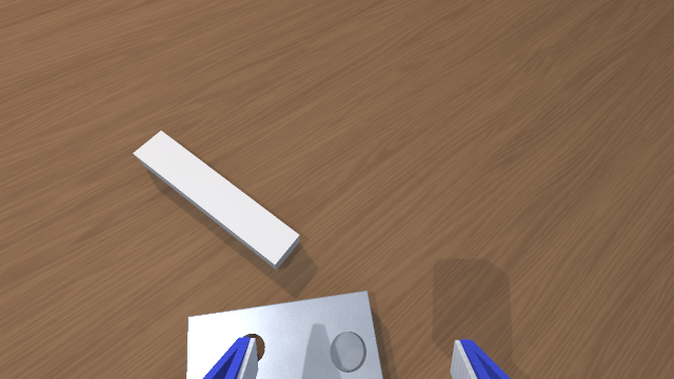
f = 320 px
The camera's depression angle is 65 deg.
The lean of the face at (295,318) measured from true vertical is 90 deg.
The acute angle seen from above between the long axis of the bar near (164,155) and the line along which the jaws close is 35 deg.
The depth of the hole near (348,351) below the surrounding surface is 0.8cm.
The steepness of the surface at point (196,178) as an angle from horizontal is 0 deg.
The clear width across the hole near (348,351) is 1.9cm.
